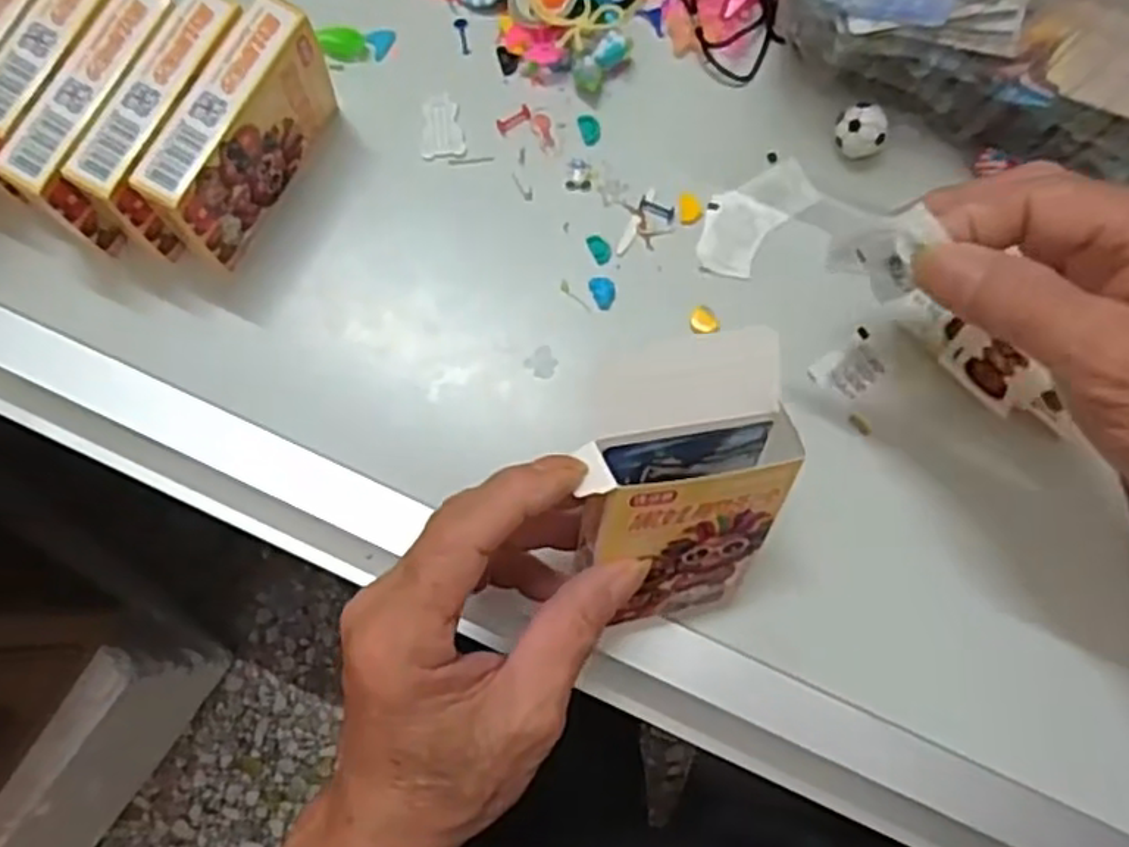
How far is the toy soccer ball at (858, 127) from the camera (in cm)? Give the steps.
Opposite edges: (860, 102), (860, 160)
Real span ≈ 2.5 cm
Span in pixels = 160 − 102 = 58 px
Focal length ≈ 900 px
Depth = focal length × real span ÷ span in pixels = 900 × 2.5 ÷ 58 = 38.8 cm
